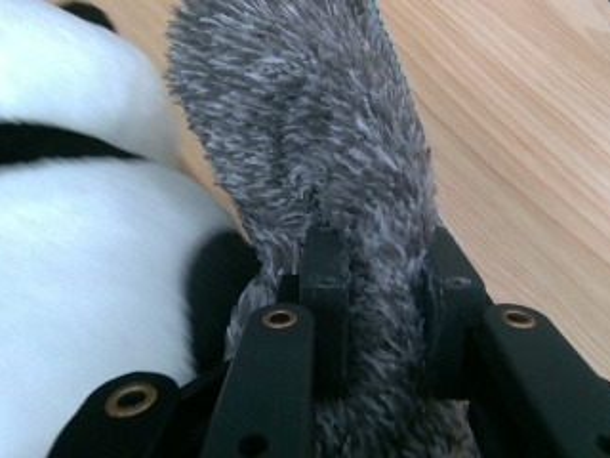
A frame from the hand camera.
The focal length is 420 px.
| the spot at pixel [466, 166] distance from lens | 21cm |
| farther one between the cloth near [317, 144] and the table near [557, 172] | The table |
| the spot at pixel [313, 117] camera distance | 10cm |
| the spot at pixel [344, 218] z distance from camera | 9cm |
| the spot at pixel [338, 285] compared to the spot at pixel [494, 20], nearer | The spot at pixel [338, 285] |
